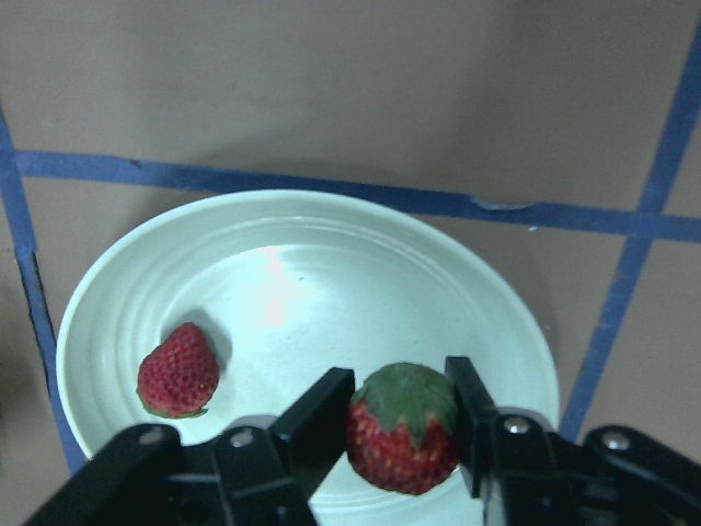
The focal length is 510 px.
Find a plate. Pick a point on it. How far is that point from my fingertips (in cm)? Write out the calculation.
Where the fingertips would meet: pixel (395, 385), depth ≈ 15.9 cm
Plate: pixel (302, 284), depth ≈ 19.7 cm
Forward = object depth - fingertip depth = 19.7 - 15.9 = 3.8 cm
Right of the fingertips ≈ -3.3 cm
Down from the fingertips ≈ -3.0 cm
Straight-line distance = √(forward² + right² + down²) = √(3.8² + (-3.3)² + (-3.0)²) = 5.9 cm
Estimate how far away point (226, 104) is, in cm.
17.4
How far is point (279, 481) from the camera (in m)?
0.09
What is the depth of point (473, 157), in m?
0.18
